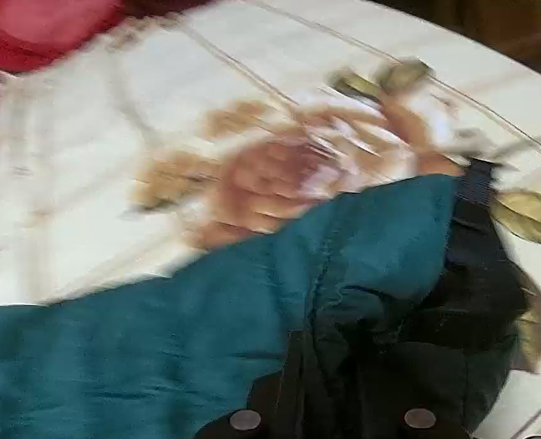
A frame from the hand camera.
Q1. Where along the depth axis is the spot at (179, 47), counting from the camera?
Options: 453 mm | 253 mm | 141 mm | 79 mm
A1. 453 mm

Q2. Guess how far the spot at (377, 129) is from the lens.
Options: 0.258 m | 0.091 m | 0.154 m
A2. 0.258 m

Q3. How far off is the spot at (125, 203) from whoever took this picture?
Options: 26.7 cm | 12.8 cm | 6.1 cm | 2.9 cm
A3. 26.7 cm

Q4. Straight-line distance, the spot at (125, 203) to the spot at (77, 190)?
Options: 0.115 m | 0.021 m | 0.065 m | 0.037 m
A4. 0.065 m

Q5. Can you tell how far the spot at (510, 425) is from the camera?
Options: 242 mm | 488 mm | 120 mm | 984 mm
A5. 120 mm

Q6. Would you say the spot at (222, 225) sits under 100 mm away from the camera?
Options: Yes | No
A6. No

